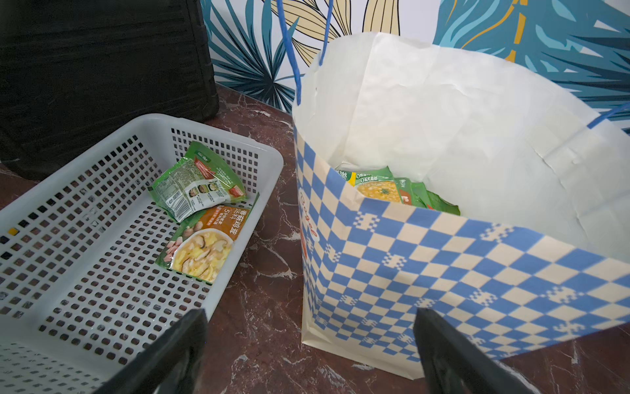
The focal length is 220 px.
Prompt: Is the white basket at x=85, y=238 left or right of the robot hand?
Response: left

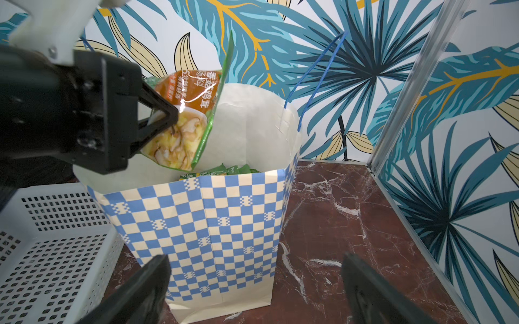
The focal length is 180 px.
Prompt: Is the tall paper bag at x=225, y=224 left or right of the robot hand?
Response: left

